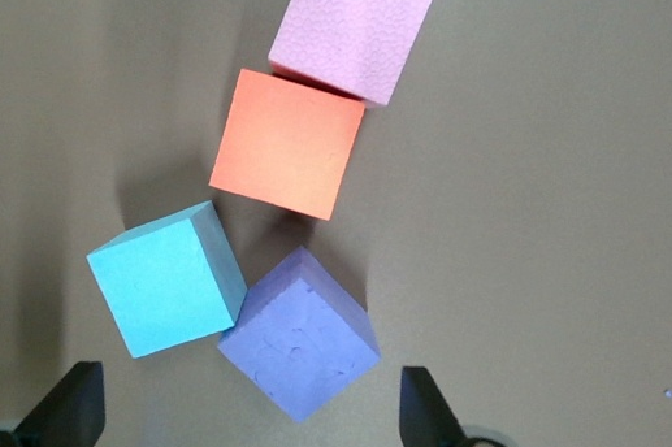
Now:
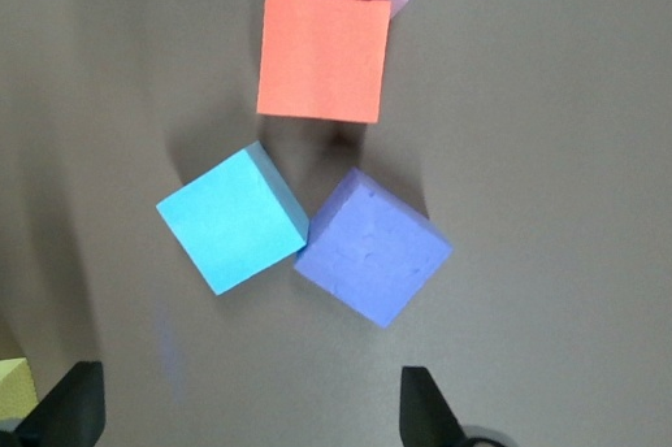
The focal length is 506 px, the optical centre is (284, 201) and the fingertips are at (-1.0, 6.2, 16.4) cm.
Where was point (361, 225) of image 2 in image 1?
[293, 318]
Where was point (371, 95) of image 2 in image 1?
[328, 192]
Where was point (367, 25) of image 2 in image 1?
[337, 122]
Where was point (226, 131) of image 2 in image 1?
[182, 183]
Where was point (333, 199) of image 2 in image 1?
[273, 279]
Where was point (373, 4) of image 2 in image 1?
[347, 103]
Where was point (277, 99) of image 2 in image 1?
[232, 176]
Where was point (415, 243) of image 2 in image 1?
[343, 346]
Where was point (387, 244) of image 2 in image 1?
[316, 342]
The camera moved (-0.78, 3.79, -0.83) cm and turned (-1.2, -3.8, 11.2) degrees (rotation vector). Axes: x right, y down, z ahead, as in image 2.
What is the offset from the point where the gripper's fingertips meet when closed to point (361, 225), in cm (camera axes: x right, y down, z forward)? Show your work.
Match in image 1: (293, 318)
Lens distortion: small
With the camera's turn undone = (293, 318) rotated by (1.2, 3.8, -11.2) degrees = (348, 300)
Shift in y = 300 − 225 = 75 px
Pixels from centre = 300 − 201 = 99 px
Depth = (focal length × move down − pixels from centre × move ahead) / shift = (506 × 3.79 − 99 × (-0.83)) / 75 = (1917.74 − (-82.17)) / 75 = 1999.91 / 75 = 26.7 cm
Right of the camera = (x − centre x) × depth / focal length = (361 − 284) × 26.7 / 506 = 4.1 cm
Down from the camera = (y − centre y) × depth / focal length = (225 − 201) × 26.7 / 506 = 1.3 cm
From the fingertips = (right, down, depth) − fingertips = (4.1, 1.3, 26.7) − (-1.0, 6.2, 16.4) = (5.1, -4.9, 10.3) cm
If I closed now, would that point be between the fingertips? no
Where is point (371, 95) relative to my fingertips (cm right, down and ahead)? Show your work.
Match in image 1: (328, 192)
Lens distortion: small
With the camera's turn undone = (328, 192) rotated by (1.2, 3.8, -11.2) degrees = (358, 170)
Shift in y = 170 − 95 = 75 px
Pixels from centre = 170 − 201 = -31 px
Depth = (focal length × move down − pixels from centre × move ahead) / shift = (506 × 3.79 − (-31) × (-0.83)) / 75 = (1917.74 − 25.73) / 75 = 1892.01 / 75 = 25.2 cm
Right of the camera = (x − centre x) × depth / focal length = (371 − 284) × 25.2 / 506 = 4.3 cm
Down from the camera = (y − centre y) × depth / focal length = (95 − 201) × 25.2 / 506 = -5.3 cm
From the fingertips = (right, down, depth) − fingertips = (4.3, -5.3, 25.2) − (-1.0, 6.2, 16.4) = (5.3, -11.5, 8.8) cm
If I closed now, would that point be between the fingertips? no
